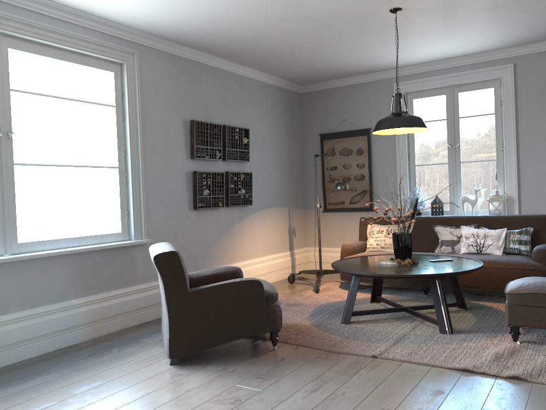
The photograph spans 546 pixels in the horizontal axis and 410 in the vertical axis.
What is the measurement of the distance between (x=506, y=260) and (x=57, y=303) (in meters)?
4.04

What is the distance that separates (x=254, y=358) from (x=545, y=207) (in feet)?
13.3

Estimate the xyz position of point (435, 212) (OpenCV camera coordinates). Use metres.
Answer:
(2.03, 0.10, 6.13)

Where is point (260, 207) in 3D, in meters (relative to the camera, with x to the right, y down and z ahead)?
(-0.17, 0.04, 6.32)

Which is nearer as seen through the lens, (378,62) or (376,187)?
(378,62)

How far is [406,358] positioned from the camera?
3.27 m

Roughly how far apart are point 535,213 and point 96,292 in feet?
15.8

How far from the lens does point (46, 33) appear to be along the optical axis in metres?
3.86

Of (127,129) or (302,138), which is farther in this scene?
(302,138)

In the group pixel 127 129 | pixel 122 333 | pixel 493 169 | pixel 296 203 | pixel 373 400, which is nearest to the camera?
pixel 373 400

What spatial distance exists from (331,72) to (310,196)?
1827 mm

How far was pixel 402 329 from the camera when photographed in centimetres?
397

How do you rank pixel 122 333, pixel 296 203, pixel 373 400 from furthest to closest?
pixel 296 203
pixel 122 333
pixel 373 400

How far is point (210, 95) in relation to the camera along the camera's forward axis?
5554 mm

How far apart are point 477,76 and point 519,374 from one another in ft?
13.5

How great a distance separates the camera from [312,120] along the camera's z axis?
7193mm

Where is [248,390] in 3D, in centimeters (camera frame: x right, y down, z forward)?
(-14, 109, 287)

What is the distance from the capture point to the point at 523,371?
9.52 feet

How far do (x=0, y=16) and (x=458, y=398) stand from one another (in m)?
3.95

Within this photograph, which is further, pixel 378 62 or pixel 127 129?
pixel 378 62

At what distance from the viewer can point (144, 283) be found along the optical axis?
4646mm

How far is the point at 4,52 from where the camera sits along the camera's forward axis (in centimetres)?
364

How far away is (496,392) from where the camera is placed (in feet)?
8.88
